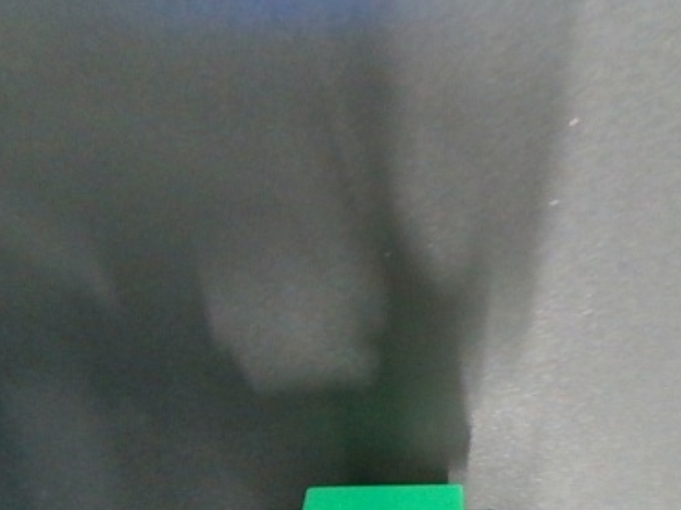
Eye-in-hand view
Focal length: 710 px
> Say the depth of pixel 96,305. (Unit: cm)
14.8 centimetres.
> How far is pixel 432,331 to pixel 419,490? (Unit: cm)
3.5 centimetres.
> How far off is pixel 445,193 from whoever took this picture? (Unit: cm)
13.5 centimetres.
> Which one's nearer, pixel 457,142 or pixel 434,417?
Pixel 457,142.
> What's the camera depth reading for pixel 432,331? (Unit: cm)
14.7 centimetres.
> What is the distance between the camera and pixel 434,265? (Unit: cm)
14.1 centimetres.
